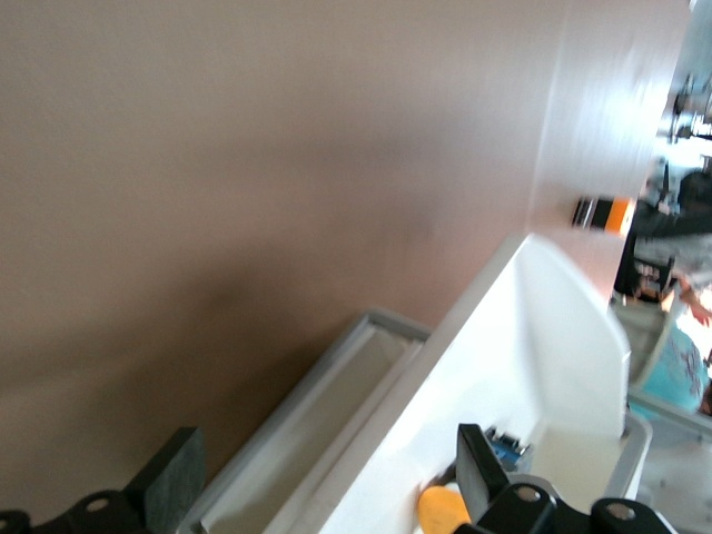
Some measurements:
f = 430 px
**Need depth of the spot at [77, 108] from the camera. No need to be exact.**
25cm.

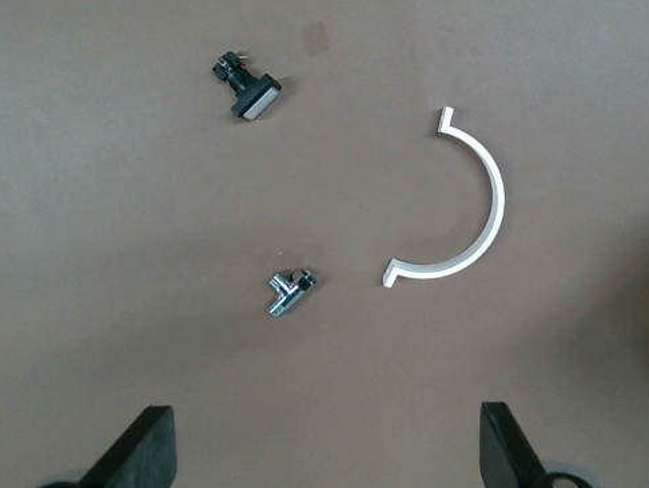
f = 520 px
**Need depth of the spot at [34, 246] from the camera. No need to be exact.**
58cm.

